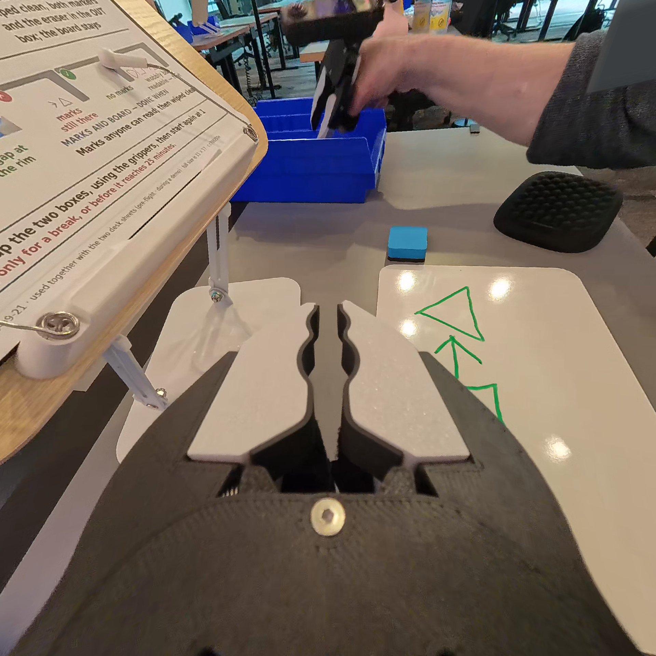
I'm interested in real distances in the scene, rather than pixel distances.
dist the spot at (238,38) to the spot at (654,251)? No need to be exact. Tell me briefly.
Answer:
Best guess: 161 in.
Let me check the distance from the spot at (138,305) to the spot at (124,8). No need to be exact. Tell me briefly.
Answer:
Approximately 9 in.
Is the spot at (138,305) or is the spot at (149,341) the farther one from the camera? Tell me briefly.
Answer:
The spot at (149,341), I'd say.
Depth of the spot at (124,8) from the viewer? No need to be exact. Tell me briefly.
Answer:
Looks like 8 in.
